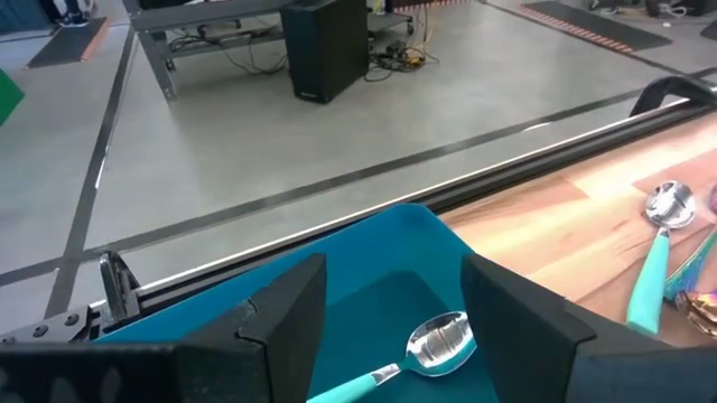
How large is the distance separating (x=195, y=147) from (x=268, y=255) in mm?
2018

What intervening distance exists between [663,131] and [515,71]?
2497 mm

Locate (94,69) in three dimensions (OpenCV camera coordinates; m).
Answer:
(-2.258, -1.143, 3.036)

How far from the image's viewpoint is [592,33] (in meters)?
3.165

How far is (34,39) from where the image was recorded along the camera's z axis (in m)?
3.640

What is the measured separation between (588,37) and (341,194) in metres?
2.843

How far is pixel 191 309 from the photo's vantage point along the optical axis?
0.764ft

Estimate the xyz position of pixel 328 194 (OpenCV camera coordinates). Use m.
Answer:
(-0.156, -0.051, 1.733)

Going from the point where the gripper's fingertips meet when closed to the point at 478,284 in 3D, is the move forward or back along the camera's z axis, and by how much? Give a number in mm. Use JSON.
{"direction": "back", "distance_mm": 18}

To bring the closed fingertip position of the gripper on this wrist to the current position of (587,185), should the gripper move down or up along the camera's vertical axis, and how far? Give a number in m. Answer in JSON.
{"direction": "up", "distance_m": 0.041}

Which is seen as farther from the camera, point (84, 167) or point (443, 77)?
point (443, 77)

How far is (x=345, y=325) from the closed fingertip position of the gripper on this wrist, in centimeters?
19.3

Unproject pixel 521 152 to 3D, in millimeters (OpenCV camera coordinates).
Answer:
(846, -276, 1914)

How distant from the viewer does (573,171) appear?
0.414 m

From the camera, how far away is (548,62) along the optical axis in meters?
2.762

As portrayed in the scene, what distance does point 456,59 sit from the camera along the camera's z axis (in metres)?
2.860

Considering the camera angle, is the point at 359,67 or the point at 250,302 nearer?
the point at 250,302

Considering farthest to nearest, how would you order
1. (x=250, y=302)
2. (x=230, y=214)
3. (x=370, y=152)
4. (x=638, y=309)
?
(x=370, y=152)
(x=230, y=214)
(x=638, y=309)
(x=250, y=302)

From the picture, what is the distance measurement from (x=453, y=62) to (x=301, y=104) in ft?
4.195

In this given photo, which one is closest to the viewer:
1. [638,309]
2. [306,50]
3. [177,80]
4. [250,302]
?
[250,302]

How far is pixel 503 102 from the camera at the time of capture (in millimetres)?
2335

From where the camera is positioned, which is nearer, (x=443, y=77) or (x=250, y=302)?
(x=250, y=302)

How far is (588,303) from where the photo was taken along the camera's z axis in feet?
0.951

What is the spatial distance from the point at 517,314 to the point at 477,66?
3.009 m

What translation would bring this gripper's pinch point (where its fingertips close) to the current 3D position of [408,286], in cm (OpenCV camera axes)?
(3.0, 5.0, 19.9)

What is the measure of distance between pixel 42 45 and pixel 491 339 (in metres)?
4.946

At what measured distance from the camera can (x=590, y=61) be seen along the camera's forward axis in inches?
107.82
